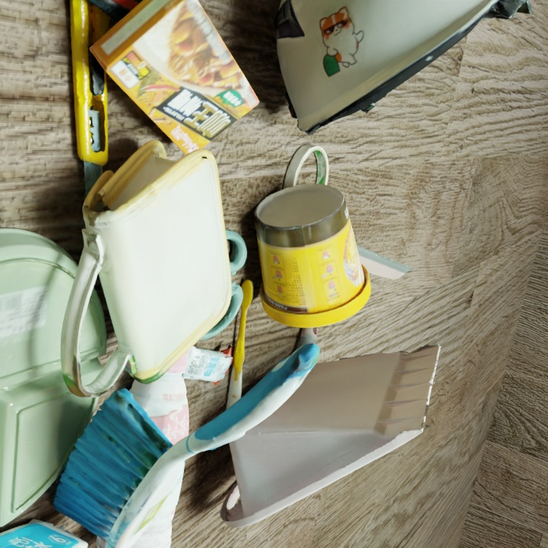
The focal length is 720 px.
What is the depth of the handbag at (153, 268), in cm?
54.4
